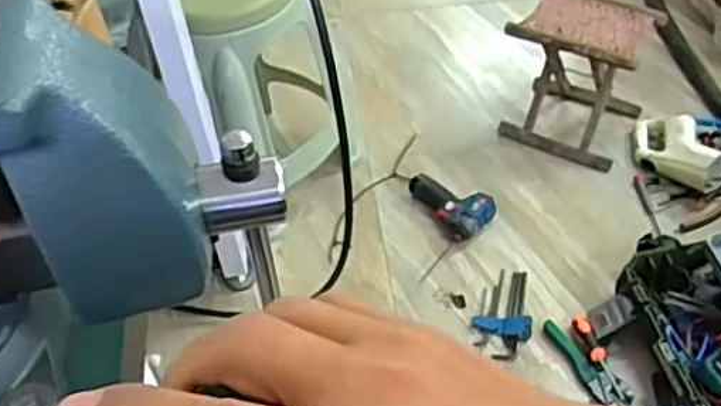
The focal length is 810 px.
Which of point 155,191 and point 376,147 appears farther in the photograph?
point 376,147

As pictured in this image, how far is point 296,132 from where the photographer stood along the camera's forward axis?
2050 mm

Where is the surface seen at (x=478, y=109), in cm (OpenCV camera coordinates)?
(30.0, -23.5, 204.4)

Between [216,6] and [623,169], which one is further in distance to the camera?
[623,169]

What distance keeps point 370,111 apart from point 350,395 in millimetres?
1838

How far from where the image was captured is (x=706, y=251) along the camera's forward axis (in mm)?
1451

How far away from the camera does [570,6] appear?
185.8 centimetres

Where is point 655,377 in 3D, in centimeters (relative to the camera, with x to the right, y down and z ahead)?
(51.9, 30.6, 136.2)

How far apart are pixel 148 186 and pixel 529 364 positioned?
1195mm

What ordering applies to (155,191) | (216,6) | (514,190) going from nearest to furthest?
(155,191) < (216,6) < (514,190)

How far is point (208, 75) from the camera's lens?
5.028ft

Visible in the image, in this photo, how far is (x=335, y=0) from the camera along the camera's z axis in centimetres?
252.7

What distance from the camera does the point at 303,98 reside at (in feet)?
6.885

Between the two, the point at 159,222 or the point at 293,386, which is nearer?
the point at 293,386

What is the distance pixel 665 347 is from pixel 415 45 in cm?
124.2

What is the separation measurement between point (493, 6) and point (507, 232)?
3.465 feet

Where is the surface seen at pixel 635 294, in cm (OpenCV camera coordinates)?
(50.0, 16.6, 141.7)

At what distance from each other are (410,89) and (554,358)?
930 mm

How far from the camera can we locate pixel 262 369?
0.228m

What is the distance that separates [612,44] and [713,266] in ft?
1.807

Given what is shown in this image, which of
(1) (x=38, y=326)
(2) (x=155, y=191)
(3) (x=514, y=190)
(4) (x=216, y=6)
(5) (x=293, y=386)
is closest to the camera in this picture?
(5) (x=293, y=386)

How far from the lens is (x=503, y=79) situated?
2.144m

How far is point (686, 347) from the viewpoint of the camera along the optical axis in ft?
4.581
